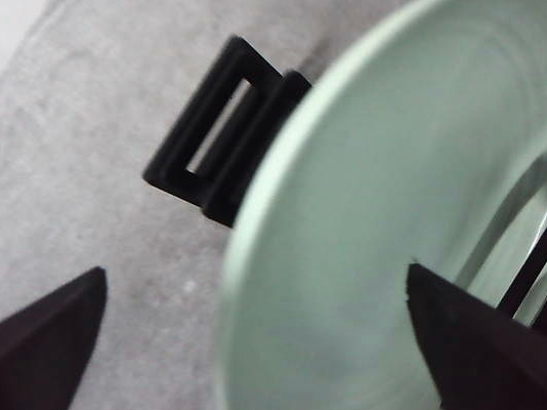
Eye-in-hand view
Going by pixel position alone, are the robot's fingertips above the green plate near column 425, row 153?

no

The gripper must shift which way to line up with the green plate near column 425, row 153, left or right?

right

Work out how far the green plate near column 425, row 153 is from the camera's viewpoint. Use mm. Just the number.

160

